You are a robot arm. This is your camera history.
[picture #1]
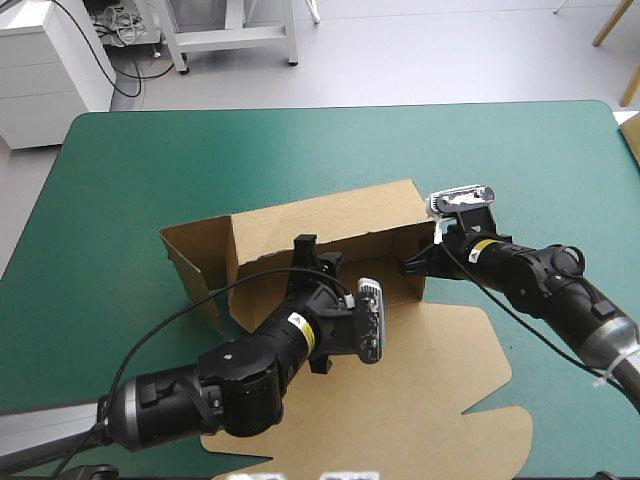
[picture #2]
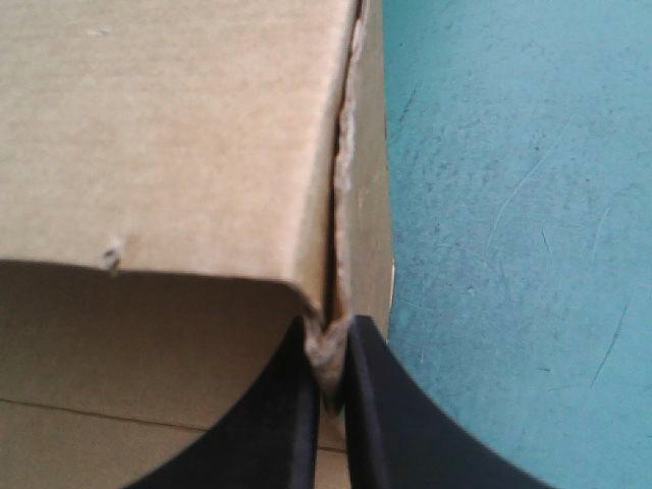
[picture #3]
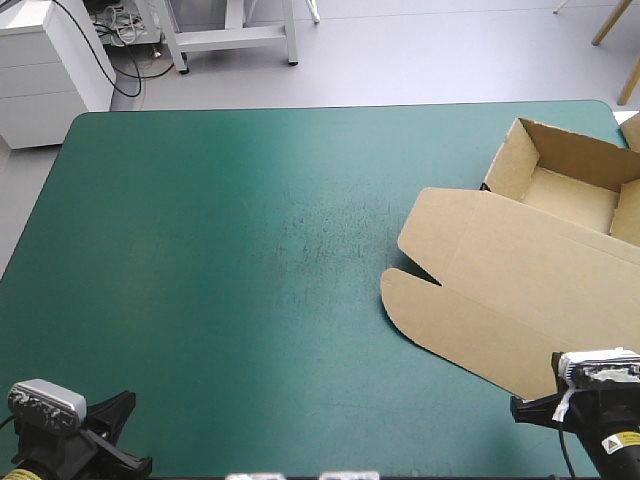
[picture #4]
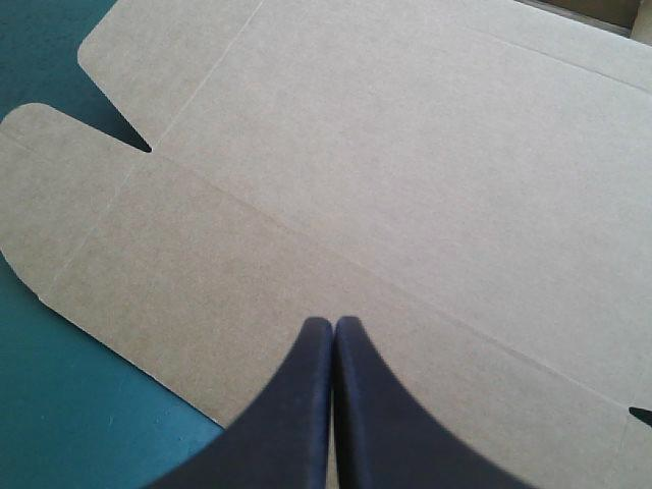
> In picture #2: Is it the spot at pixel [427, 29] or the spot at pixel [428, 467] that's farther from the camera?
The spot at pixel [427, 29].
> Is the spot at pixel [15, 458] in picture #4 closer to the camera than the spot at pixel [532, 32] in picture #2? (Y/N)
Y.
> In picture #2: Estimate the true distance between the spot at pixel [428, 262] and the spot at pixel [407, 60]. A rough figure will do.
14 cm.
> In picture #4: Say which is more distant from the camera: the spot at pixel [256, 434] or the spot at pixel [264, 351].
The spot at pixel [264, 351].
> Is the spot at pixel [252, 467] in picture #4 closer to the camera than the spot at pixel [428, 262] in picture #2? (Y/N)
Y.
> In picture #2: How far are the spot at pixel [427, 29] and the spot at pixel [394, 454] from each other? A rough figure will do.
31 cm.
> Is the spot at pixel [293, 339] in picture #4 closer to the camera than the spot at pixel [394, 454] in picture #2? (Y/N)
N.
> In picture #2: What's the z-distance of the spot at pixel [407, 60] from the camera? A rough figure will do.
32 cm.
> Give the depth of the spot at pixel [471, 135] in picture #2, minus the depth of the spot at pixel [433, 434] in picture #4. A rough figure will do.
22 cm.
